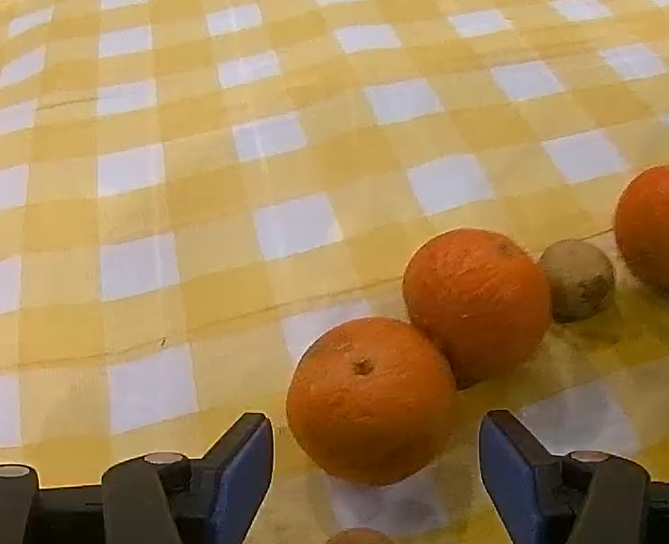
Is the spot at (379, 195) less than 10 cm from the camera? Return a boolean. False
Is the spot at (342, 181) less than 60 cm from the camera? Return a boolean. True
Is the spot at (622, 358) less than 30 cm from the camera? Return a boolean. True
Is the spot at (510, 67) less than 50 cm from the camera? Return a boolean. True
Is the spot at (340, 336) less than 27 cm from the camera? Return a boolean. True
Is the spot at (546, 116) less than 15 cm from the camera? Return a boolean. False
